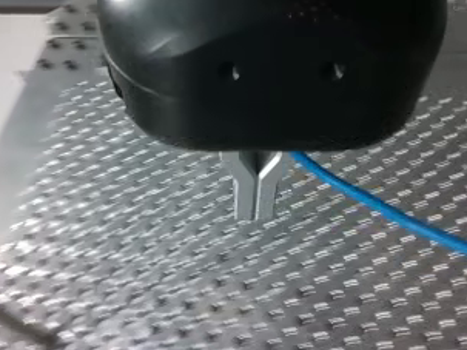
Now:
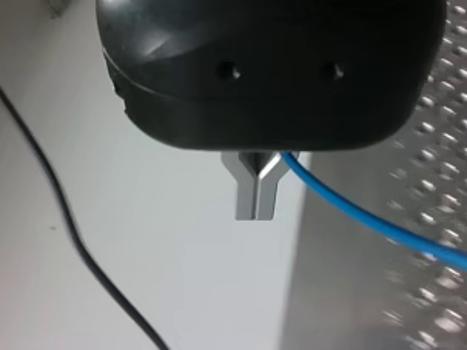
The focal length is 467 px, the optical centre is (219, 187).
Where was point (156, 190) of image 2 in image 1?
out of view
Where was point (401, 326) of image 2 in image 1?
out of view
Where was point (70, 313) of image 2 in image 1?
out of view
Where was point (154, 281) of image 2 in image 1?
out of view
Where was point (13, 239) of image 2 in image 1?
out of view
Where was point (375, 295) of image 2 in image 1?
out of view
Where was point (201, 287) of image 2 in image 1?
out of view
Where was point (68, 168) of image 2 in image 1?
out of view
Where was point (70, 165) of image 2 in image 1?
out of view
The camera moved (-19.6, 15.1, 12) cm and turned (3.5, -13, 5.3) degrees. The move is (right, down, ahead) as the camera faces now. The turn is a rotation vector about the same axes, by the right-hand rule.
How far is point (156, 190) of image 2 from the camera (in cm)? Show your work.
In image 1: out of view, so can't triangulate
Estimated depth: about 30.9 cm
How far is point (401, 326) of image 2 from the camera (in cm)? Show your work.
In image 1: out of view, so can't triangulate
Estimated depth: about 20.7 cm
